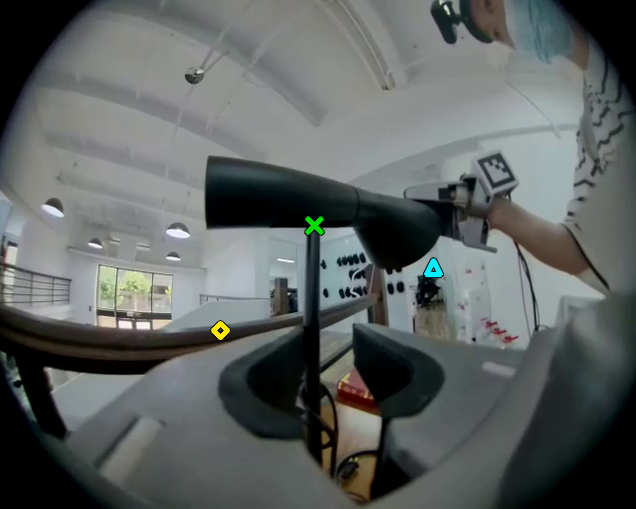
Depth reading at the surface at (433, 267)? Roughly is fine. 5.6 metres
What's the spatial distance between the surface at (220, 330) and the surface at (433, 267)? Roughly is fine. 7.2 metres
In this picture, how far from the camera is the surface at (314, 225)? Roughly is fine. 0.1 metres
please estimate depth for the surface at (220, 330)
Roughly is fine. 0.3 metres
